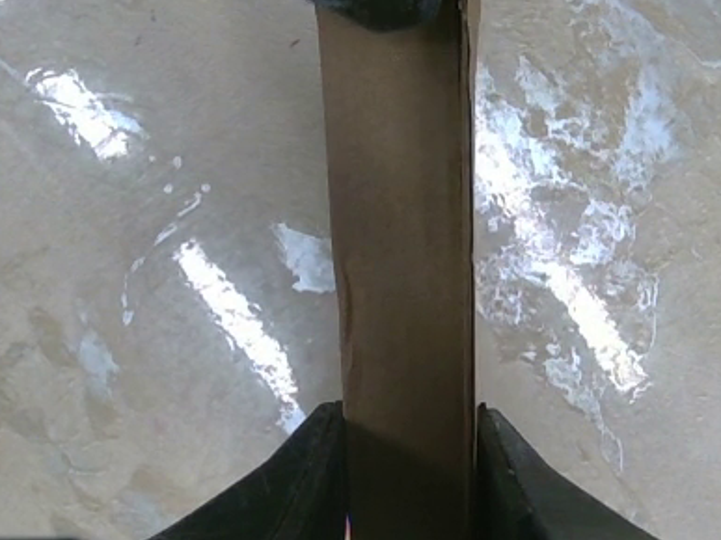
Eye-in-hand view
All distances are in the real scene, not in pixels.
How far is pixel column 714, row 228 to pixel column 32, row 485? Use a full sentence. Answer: Going straight from pixel column 714, row 228 to pixel column 32, row 485 covers 21.6 cm.
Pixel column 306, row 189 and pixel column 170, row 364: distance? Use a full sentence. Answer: The distance separating pixel column 306, row 189 and pixel column 170, row 364 is roughly 6.4 cm.
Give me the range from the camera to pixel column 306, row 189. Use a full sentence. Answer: The z-distance from the camera to pixel column 306, row 189 is 20.8 cm.
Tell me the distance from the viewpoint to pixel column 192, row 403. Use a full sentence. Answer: The estimated depth of pixel column 192, row 403 from the camera is 21.7 cm.
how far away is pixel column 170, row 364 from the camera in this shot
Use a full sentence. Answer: The estimated depth of pixel column 170, row 364 from the camera is 21.6 cm.
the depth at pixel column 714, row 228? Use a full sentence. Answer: The camera sees pixel column 714, row 228 at a depth of 20.8 cm.
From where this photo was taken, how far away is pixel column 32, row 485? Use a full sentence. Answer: From the lens, pixel column 32, row 485 is about 22.2 cm away.
